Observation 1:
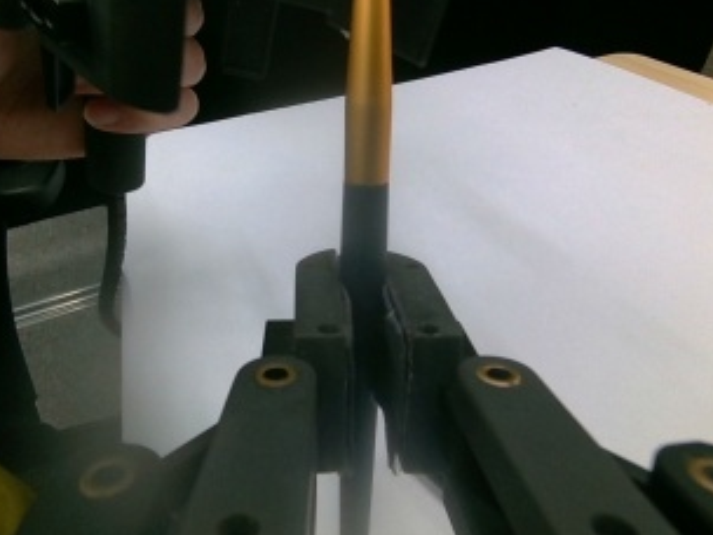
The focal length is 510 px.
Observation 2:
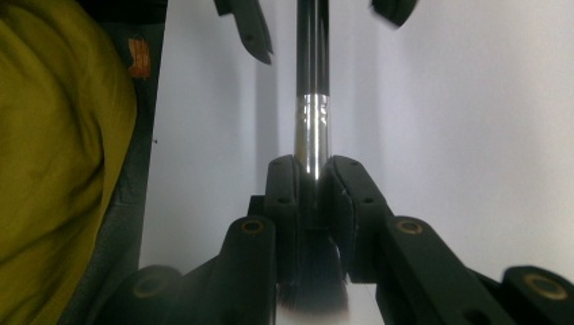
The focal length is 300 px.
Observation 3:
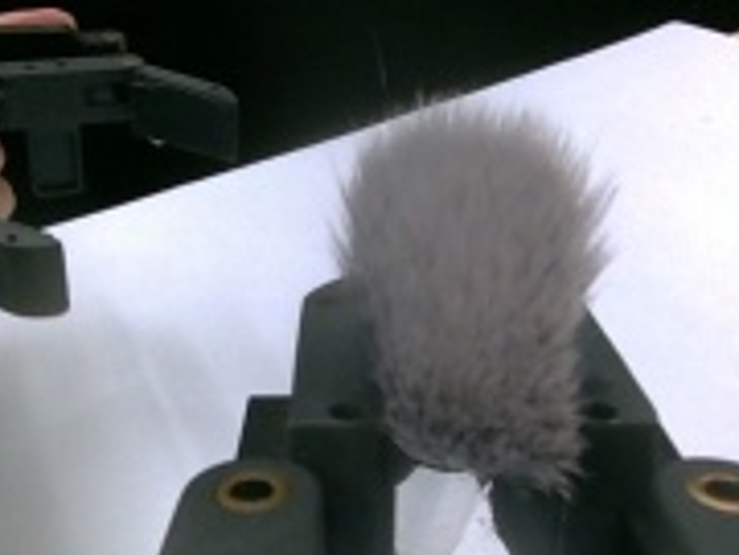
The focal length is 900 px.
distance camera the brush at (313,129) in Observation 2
3.4 in

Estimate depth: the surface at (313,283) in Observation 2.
3.2 in

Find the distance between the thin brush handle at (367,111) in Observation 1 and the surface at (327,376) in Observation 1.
1.8 in

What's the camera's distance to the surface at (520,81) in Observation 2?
7.0 in

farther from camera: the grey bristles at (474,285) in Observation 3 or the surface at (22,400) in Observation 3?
the surface at (22,400) in Observation 3

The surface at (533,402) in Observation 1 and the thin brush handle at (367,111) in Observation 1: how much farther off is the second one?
0.8 in

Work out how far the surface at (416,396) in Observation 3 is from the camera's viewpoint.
3.1 in

